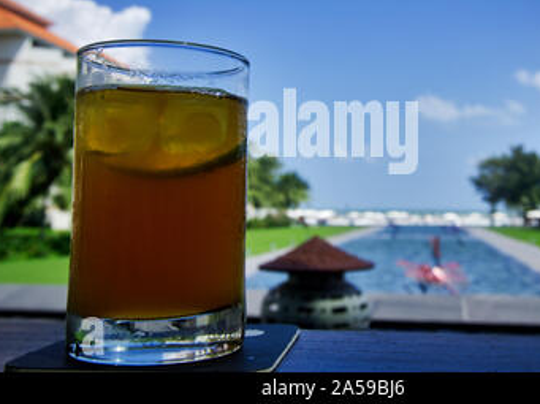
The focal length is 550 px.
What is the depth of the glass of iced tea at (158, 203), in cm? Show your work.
Endpoints: (156, 39), (150, 365)
Physical size ≈ 35.6 cm
Size in pixels = √((156 - 150)² + (365 - 39)²) = 326 px
Distance from the camera = focal length · physical size / size in pixels = 550 · 35.6 / 326 = 60.1 cm
